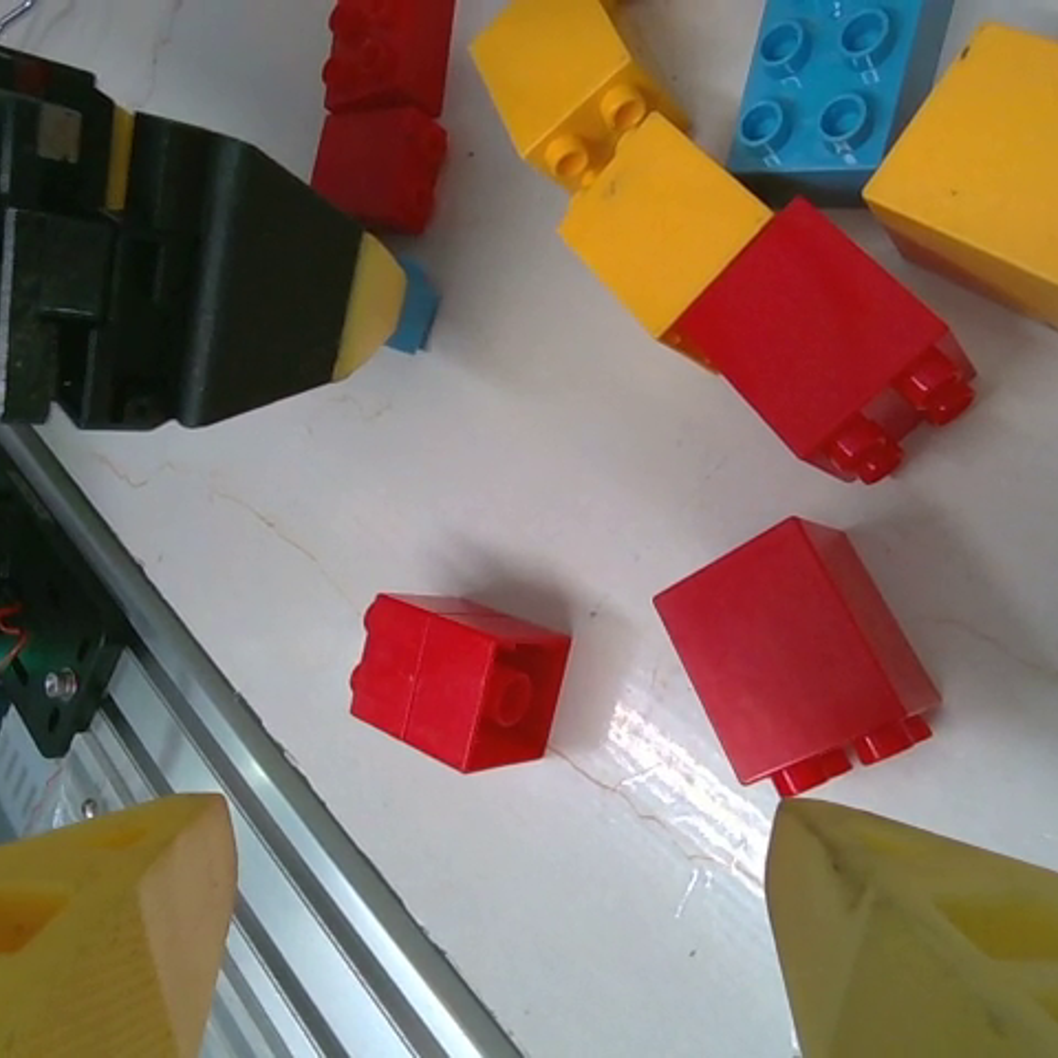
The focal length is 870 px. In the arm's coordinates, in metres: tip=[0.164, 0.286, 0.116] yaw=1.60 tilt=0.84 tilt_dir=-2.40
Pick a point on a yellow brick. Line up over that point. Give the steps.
Yellow brick: pixel (662, 219)
Going straight down, the gripper lands at: (747, 766)
Error right in the picture ≈ -0.013 m
Error up in the picture ≈ 0.106 m
Picture right, in the arm's axes = (cos(yaw), sin(yaw)) = (cos(1.60), sin(1.60)) = (-0.029, 1.000)
Picture up, in the arm's axes = (-sin(yaw), cos(yaw)) = (-1.000, -0.029)
Move = error right · picture right + error up · picture up = -0.013 · (-0.029, 1.000) + 0.106 · (-1.000, -0.029) = (-0.106, -0.016) m
New position = tip + move = (0.164, 0.286) + (-0.106, -0.016) = (0.058, 0.270) m
Distance to move = √((-0.106)² + (-0.016)²) = 0.107 m
Lined up already (within 0.02 m)? 0.107 ≥ 0.02, so no
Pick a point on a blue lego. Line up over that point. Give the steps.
Blue lego: pixel (843, 67)
Going straight down, the gripper lands at: (747, 766)
Error right in the picture ≈ 0.021 m
Error up in the picture ≈ 0.132 m
Picture right, in the arm's axes = (cos(yaw), sin(yaw)) = (cos(1.60), sin(1.60)) = (-0.029, 1.000)
Picture up, in the arm's axes = (-sin(yaw), cos(yaw)) = (-1.000, -0.029)
Move = error right · picture right + error up · picture up = 0.021 · (-0.029, 1.000) + 0.132 · (-1.000, -0.029) = (-0.133, 0.017) m
New position = tip + move = (0.164, 0.286) + (-0.133, 0.017) = (0.031, 0.303) m
Distance to move = √((-0.133)² + 0.017²) = 0.134 m
Lined up already (within 0.02 m)? 0.134 ≥ 0.02, so no
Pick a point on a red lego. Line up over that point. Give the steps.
Red lego: pixel (805, 671)
Going straight down, the gripper lands at: (747, 766)
Error right in the picture ≈ 0.011 m
Error up in the picture ≈ 0.018 m
Picture right, in the arm's axes = (cos(yaw), sin(yaw)) = (cos(1.60), sin(1.60)) = (-0.029, 1.000)
Picture up, in the arm's axes = (-sin(yaw), cos(yaw)) = (-1.000, -0.029)
Move = error right · picture right + error up · picture up = 0.011 · (-0.029, 1.000) + 0.018 · (-1.000, -0.029) = (-0.018, 0.010) m
New position = tip + move = (0.164, 0.286) + (-0.018, 0.010) = (0.146, 0.296) m
Distance to move = √((-0.018)² + 0.010²) = 0.021 m
Lined up already (within 0.02 m)? 0.021 ≥ 0.02, so no
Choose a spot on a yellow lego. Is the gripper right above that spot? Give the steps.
Yellow lego: pixel (1039, 177)
Going straight down, the gripper lands at: (747, 766)
Error right in the picture ≈ 0.051 m
Error up in the picture ≈ 0.095 m
Picture right, in the arm's axes = (cos(yaw), sin(yaw)) = (cos(1.60), sin(1.60)) = (-0.029, 1.000)
Picture up, in the arm's axes = (-sin(yaw), cos(yaw)) = (-1.000, -0.029)
Move = error right · picture right + error up · picture up = 0.051 · (-0.029, 1.000) + 0.095 · (-1.000, -0.029) = (-0.096, 0.048) m
New position = tip + move = (0.164, 0.286) + (-0.096, 0.048) = (0.068, 0.334) m
Distance to move = √((-0.096)² + 0.048²) = 0.107 m
Lined up (within 0.02 m)? 0.107 ≥ 0.02, so no
